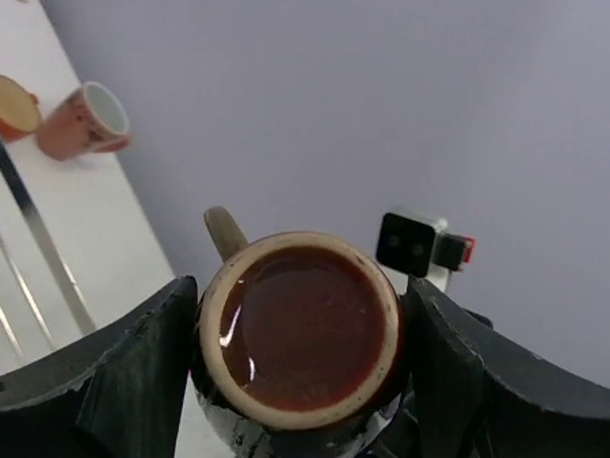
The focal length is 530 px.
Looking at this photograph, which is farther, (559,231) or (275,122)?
(275,122)

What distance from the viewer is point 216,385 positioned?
103 mm

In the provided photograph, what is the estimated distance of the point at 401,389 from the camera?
0.112m

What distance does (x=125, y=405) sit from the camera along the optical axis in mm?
98

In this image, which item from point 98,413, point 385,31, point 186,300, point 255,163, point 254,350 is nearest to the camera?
point 98,413

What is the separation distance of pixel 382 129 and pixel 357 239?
15.5cm

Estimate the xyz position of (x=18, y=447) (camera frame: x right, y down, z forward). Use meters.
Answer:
(-0.035, 0.027, 0.065)

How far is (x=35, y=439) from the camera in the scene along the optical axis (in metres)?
0.069

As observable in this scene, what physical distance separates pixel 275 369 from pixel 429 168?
633mm

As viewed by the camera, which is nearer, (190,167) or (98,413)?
(98,413)

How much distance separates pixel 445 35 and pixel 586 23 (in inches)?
6.81

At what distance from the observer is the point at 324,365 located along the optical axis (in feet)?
0.342

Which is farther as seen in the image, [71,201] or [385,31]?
[385,31]

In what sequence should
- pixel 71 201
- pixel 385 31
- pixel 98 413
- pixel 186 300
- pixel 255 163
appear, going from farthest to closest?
pixel 255 163
pixel 385 31
pixel 71 201
pixel 186 300
pixel 98 413

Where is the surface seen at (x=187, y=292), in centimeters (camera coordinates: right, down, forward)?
(-3.1, 1.7, 14.1)

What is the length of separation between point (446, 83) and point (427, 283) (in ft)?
1.992

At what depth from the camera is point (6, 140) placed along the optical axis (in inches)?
20.88

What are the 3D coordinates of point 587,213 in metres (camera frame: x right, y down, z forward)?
(0.361, -0.020, 0.656)

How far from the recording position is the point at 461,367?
0.091 m

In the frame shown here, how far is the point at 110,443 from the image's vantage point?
9.1cm

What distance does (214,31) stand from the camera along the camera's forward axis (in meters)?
0.765

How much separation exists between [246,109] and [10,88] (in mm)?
309

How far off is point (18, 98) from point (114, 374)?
541 millimetres
